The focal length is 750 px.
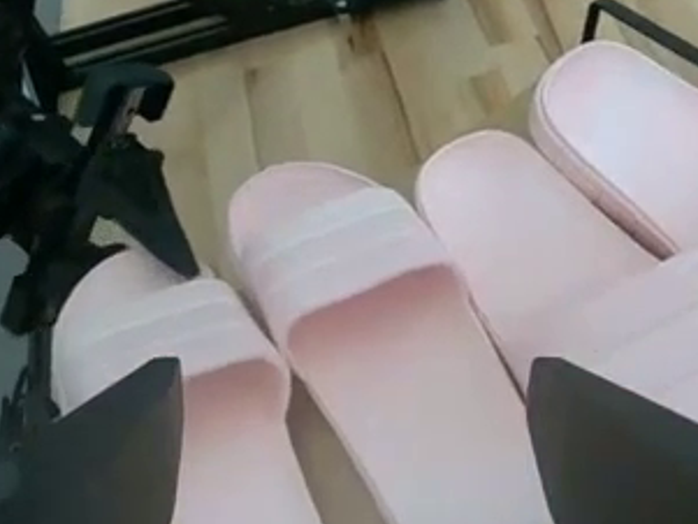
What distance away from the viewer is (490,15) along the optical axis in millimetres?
736

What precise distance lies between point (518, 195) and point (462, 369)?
0.104 metres

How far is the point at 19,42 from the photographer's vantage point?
16.42 inches

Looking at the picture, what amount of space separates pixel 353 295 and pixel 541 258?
0.098 metres

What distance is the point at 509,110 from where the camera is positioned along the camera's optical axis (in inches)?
26.30

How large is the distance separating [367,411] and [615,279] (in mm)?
134

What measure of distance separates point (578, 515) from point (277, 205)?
0.332 meters

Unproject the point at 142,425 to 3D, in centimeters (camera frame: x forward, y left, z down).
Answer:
(8.1, 2.3, 1.8)

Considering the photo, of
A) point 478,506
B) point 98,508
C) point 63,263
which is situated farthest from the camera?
point 63,263

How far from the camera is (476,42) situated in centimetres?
71.8

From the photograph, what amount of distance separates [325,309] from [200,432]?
8.5cm

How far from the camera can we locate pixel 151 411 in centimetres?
8.4

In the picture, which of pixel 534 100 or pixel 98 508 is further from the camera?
pixel 534 100

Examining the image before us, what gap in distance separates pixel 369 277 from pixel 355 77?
1.306ft

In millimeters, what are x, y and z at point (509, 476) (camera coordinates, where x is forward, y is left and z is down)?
(329, -68, 92)

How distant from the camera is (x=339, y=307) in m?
0.369

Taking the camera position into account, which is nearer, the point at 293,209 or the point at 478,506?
the point at 478,506

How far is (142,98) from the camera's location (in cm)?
41.6

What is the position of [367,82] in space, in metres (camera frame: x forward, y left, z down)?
(0.713, -0.016, -0.170)

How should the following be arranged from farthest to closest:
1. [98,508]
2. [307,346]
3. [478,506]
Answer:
1. [307,346]
2. [478,506]
3. [98,508]

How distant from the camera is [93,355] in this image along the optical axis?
0.371 meters

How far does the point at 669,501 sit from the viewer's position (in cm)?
7.6

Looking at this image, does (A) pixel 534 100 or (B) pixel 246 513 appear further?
(A) pixel 534 100
